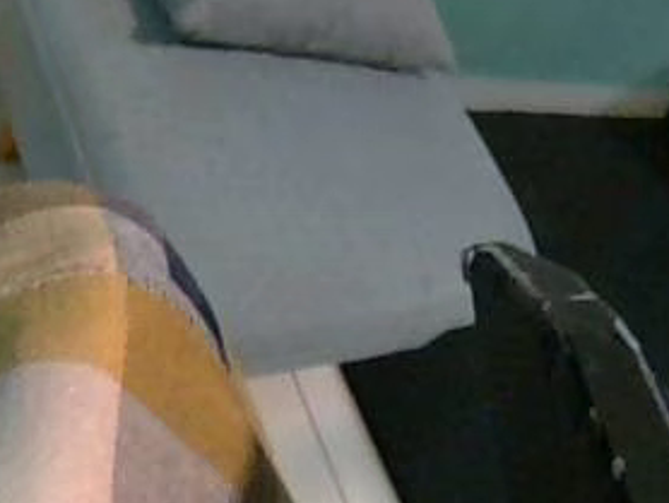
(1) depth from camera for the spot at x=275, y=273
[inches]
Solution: 35.3 inches
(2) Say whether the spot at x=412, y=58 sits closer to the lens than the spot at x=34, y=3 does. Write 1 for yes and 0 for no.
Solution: 0
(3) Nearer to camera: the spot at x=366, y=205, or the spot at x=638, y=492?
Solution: The spot at x=638, y=492
